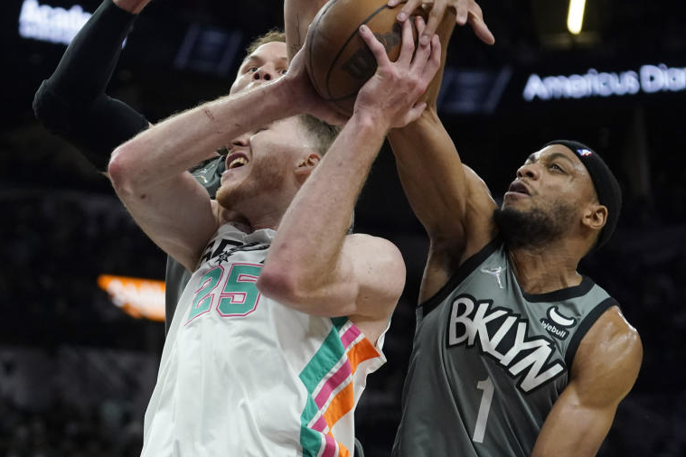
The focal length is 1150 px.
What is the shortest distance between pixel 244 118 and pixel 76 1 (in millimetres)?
13466

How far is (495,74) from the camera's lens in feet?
62.6

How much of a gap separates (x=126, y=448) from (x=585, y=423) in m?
9.31

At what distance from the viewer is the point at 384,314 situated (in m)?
2.89

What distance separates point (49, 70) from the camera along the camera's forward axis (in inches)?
635

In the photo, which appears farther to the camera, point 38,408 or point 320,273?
point 38,408

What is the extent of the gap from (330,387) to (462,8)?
0.95 meters

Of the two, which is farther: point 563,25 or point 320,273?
point 563,25

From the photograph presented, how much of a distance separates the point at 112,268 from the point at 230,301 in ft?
40.0

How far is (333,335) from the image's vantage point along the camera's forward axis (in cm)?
279

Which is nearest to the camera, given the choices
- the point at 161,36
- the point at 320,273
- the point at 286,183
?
the point at 320,273

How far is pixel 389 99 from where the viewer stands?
2644 millimetres

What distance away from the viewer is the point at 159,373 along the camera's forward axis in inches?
112

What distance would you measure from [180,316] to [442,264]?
1321mm

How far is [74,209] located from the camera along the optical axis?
1508 cm

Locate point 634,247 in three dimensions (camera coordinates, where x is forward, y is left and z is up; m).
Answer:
(17.81, -4.49, -0.30)

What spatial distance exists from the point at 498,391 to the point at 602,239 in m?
0.78

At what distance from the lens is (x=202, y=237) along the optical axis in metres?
3.06

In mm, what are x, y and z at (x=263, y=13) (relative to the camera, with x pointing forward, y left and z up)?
(18932, 1311, 3537)

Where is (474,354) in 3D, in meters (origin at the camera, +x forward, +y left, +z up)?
(3.75, -0.42, -0.41)

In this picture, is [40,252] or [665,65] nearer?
[40,252]

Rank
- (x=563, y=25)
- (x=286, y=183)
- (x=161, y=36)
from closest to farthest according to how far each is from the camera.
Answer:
(x=286, y=183), (x=161, y=36), (x=563, y=25)

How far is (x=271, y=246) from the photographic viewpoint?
2.60m
